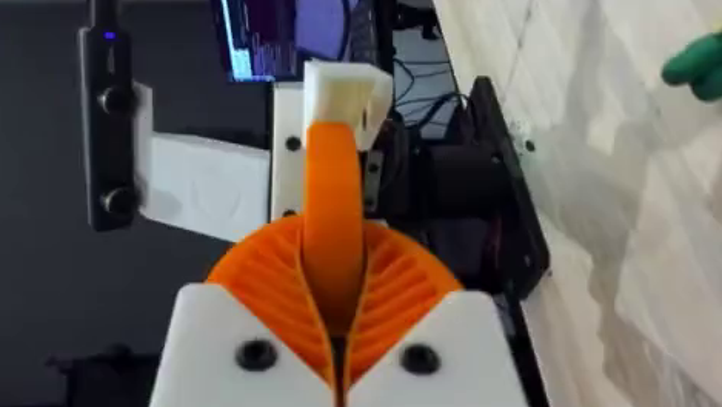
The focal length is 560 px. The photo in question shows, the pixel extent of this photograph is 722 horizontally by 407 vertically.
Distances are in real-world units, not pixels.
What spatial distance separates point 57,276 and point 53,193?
413 millimetres

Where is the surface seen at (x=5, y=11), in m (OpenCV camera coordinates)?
(-1.936, -1.046, 2.945)

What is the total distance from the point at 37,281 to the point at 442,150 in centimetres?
220.1

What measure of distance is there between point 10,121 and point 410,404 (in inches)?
117.73

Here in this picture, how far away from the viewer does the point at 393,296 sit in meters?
0.162

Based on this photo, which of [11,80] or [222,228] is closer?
[222,228]

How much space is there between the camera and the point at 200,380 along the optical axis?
0.129m

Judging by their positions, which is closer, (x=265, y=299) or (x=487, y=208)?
(x=265, y=299)

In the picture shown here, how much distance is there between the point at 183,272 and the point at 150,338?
11.49 inches

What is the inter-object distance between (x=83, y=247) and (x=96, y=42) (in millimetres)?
2199

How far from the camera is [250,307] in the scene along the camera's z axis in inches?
6.22

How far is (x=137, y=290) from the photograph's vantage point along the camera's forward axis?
2.181 m

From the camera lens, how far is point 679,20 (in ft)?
0.913

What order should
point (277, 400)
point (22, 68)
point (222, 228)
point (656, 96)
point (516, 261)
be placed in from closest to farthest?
point (277, 400) < point (656, 96) < point (222, 228) < point (516, 261) < point (22, 68)

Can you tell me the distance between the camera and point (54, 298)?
213.9cm

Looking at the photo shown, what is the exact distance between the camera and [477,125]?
524 mm

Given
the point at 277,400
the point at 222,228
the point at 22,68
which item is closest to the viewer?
the point at 277,400

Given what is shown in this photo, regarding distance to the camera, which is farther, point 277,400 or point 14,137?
point 14,137

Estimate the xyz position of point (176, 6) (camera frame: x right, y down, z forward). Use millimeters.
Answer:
(-1000, -1063, 2987)

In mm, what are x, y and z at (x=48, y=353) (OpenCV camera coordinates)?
(-1164, 560, 2027)

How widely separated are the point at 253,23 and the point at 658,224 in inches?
77.76

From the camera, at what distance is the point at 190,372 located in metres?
0.130

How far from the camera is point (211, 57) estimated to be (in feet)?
9.222
